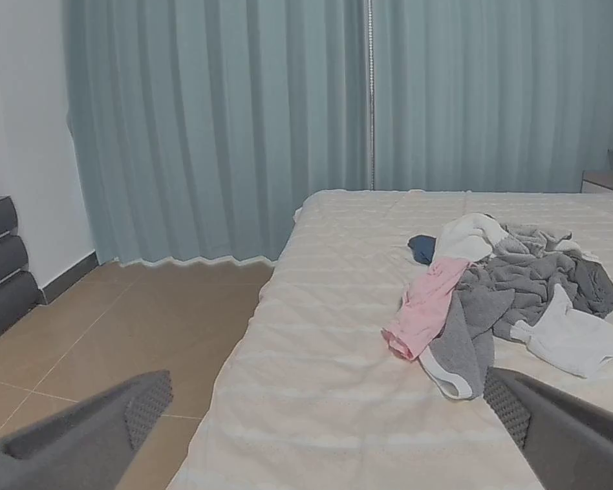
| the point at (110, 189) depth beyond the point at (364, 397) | 1.3 m |
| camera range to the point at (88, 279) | 1.7 m |
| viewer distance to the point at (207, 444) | 0.4 m |
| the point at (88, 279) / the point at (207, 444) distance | 1.7 m |
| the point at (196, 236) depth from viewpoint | 1.8 m |
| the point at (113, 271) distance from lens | 1.8 m |
